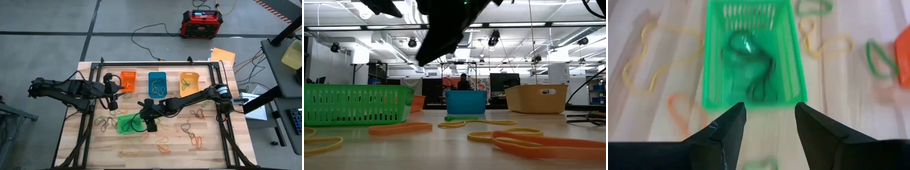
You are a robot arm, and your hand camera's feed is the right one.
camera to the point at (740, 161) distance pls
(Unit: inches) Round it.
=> 8 inches.
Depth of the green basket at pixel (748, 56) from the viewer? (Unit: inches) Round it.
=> The green basket at pixel (748, 56) sits about 9 inches away.
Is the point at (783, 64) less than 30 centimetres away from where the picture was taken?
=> yes
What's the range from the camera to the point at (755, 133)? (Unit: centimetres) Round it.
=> 21 centimetres.
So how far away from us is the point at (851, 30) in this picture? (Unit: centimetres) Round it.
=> It's roughly 27 centimetres from the lens.
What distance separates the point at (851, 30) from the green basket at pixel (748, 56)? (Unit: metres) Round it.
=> They're about 0.19 metres apart.
